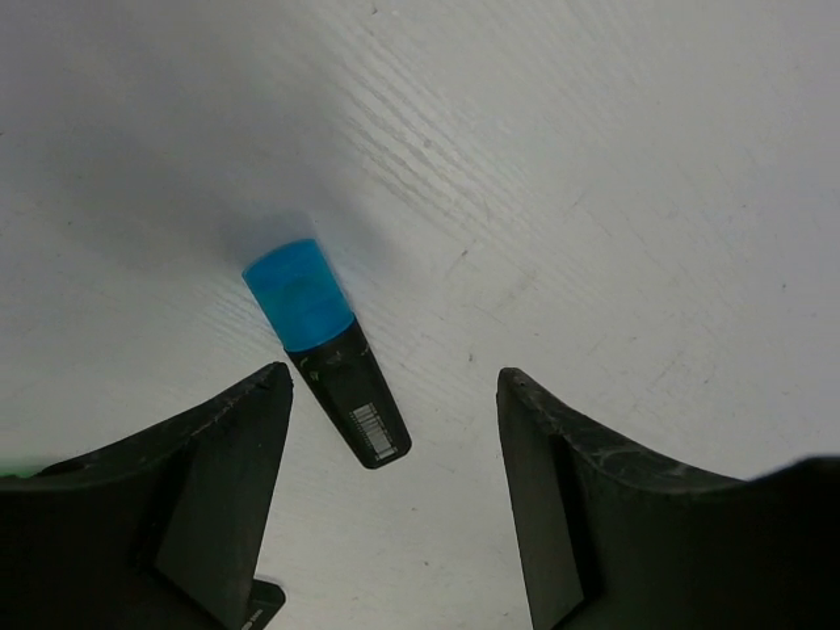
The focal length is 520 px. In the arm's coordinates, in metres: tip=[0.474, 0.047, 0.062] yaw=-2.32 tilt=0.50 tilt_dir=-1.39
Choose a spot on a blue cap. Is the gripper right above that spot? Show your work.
Blue cap: at (299, 295)
Where the gripper would land: (355, 304)
Offset right in the image ~ -0.021 m
Offset up in the image ~ 0.013 m
Image right, in the arm's axes = (cos(yaw), sin(yaw)) = (cos(-2.32), sin(-2.32)) = (-0.681, -0.732)
Image up, in the arm's axes = (-sin(yaw), cos(yaw)) = (0.732, -0.681)
Move = offset right * image right + offset up * image up = -0.021 * (-0.681, -0.732) + 0.013 * (0.732, -0.681) = (0.024, 0.007) m
Goal = tip + move = (0.474, 0.047) + (0.024, 0.007) = (0.498, 0.054) m
Length of the move = sqrt(0.024**2 + 0.007**2) = 0.025 m
Lined up (within 0.02 m)? 0.025 >= 0.02, so no
